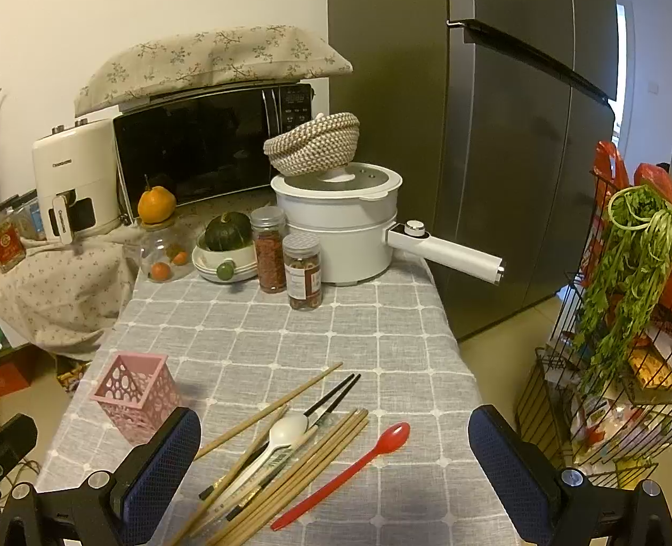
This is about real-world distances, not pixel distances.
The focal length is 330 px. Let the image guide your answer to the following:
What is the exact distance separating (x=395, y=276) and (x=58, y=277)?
30.56 inches

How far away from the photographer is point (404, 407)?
1.213 feet

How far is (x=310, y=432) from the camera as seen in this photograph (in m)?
0.333

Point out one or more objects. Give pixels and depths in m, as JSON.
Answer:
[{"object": "slim red plastic spoon", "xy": [342, 477], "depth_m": 0.288}]

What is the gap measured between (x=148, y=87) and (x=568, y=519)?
0.748 metres

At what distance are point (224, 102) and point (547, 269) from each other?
1.054 m

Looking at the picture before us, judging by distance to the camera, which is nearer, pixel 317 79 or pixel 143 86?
pixel 143 86

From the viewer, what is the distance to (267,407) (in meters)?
0.368

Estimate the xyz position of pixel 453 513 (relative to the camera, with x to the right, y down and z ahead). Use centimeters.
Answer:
(11.7, 23.1, 24.1)

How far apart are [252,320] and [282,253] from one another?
0.123 m

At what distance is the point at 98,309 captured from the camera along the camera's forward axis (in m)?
0.666

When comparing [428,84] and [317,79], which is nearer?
[428,84]

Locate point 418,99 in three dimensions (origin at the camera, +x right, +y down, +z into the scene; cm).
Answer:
(17.7, -38.6, 63.3)

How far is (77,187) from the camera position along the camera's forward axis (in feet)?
1.869

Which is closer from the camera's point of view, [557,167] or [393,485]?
[393,485]

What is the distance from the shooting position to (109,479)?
0.180 feet

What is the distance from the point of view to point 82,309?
0.624 metres

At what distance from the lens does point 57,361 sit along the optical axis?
2.093ft
